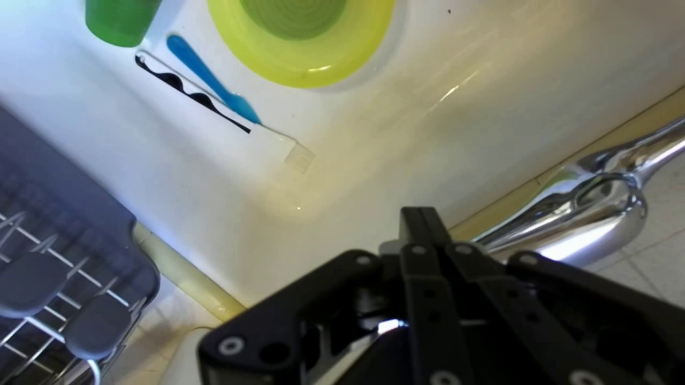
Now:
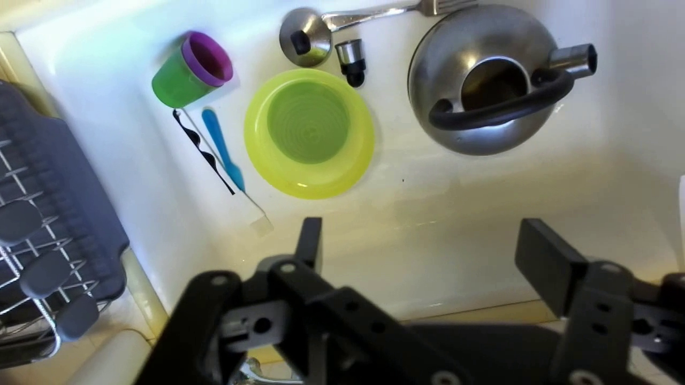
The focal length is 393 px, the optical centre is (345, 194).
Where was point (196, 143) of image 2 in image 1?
[178, 87]
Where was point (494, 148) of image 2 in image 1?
out of view
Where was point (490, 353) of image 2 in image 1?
on the gripper
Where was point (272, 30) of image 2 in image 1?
out of view
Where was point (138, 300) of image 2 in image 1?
[188, 290]
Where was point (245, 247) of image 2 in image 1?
[292, 191]
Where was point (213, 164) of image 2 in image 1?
[210, 105]
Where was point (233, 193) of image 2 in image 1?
[249, 131]
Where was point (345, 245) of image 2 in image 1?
[408, 135]
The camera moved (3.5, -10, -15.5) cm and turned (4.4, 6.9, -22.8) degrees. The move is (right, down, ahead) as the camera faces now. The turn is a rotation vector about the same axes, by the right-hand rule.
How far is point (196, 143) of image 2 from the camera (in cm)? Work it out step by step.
In image 1: (178, 87)
Lens distortion: small
Corrected for the turn = (178, 87) rotated by (-4.4, -6.9, 22.8) degrees = (177, 46)
Shift in y = 46 - 143 = -97 px
Pixels from centre = 46 - 194 = -148 px
Depth = (focal length * move down - pixels from centre * move ahead) / shift = (393 * (-10) - (-148) * (-15.5)) / (-97) = (-3930 - 2294) / (-97) = -6224 / (-97) = 64.2 cm
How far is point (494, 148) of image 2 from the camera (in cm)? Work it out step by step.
In image 1: out of view, so can't triangulate
Depth ≈ 48.3 cm
